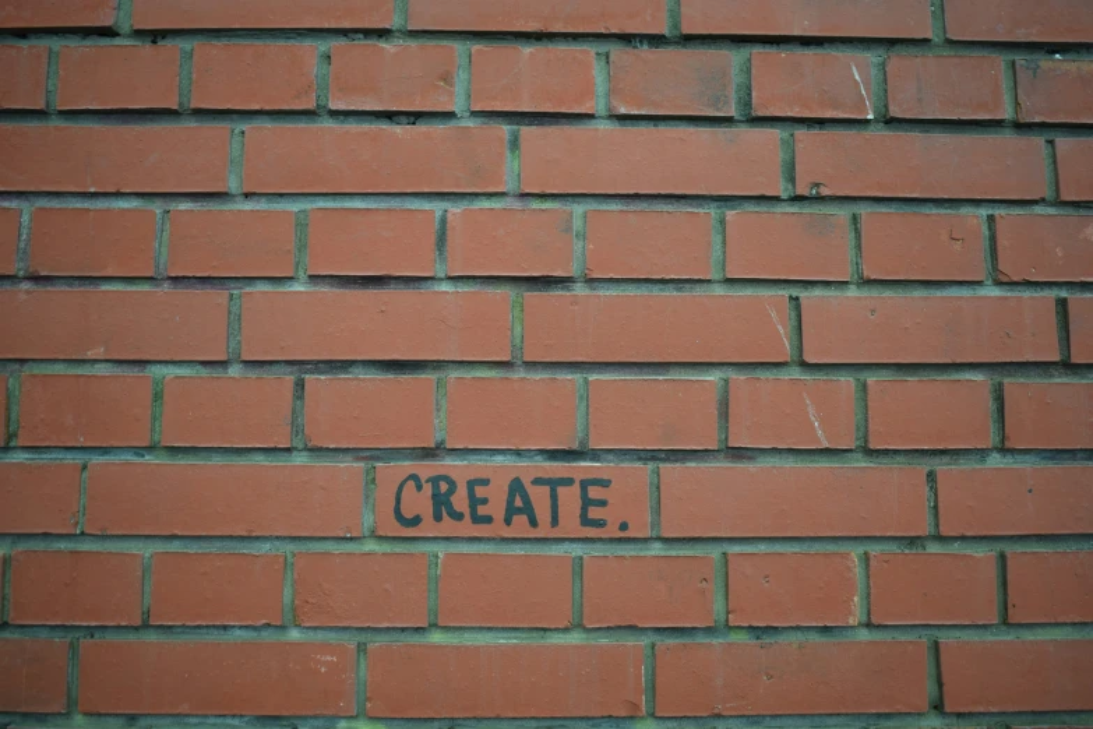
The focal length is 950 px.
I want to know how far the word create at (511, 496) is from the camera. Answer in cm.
I'd estimate 87.1cm.
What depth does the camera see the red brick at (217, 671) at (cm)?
Somewhere near 85.9cm.
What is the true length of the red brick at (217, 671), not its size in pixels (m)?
around 0.248m
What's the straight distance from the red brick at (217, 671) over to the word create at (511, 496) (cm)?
Around 30.9cm.
